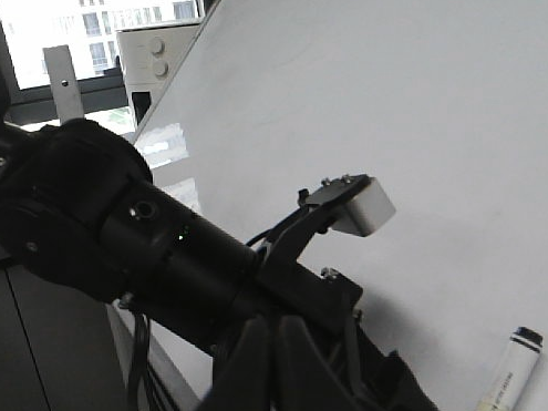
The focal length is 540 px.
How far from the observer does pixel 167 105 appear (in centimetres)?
87.3

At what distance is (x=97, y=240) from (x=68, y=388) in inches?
37.19

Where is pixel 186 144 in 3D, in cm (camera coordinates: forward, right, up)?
(75.2, -12.1, 8.4)

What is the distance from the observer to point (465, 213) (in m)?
0.371

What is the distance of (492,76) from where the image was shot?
1.341 feet

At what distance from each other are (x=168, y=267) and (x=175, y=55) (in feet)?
3.633

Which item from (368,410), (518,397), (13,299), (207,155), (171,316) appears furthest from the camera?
(13,299)

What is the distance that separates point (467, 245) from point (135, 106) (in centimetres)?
112.4

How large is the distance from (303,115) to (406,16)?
138 millimetres

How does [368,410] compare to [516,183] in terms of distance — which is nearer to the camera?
[368,410]

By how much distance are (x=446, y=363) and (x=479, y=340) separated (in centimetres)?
2.5

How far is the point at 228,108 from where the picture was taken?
711 millimetres

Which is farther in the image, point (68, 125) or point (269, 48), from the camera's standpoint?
point (269, 48)

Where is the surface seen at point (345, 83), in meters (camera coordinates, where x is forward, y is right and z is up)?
(0.544, 0.072, 0.122)

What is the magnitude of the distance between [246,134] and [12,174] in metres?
0.415

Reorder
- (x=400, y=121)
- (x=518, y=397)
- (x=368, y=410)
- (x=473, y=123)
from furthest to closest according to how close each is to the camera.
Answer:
(x=400, y=121) > (x=473, y=123) > (x=518, y=397) > (x=368, y=410)

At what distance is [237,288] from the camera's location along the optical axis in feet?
0.857

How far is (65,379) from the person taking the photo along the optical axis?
1.058 meters

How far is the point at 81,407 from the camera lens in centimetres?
108.9

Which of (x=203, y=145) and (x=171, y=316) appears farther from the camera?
(x=203, y=145)

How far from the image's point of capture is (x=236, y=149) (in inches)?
25.45

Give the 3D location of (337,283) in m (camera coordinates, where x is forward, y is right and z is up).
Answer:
(0.312, 0.036, -0.045)

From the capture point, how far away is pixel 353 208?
273 mm
